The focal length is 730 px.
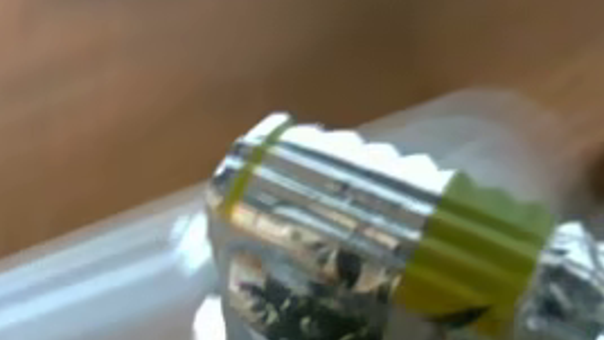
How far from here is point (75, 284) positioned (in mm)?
288

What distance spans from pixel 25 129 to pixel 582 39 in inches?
8.56

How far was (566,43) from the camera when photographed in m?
0.25

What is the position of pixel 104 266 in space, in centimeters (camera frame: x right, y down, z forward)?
(-7.9, 3.9, 28.5)

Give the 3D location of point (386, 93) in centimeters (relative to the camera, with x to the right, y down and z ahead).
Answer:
(2.9, -2.6, 26.5)

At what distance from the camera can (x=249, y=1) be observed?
0.941ft

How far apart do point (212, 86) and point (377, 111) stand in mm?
65

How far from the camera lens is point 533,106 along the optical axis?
0.818 ft

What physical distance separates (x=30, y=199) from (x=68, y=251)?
0.098 feet

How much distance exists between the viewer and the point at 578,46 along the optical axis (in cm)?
24.9

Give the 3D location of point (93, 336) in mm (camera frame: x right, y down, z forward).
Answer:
(-82, 66, 279)

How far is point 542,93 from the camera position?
0.25 metres

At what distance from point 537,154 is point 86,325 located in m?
0.18

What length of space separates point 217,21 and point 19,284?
5.29 inches

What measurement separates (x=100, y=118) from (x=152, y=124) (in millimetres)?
24

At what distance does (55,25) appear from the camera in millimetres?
312

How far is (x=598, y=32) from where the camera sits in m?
0.25

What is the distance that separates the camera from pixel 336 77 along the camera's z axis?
0.27 metres
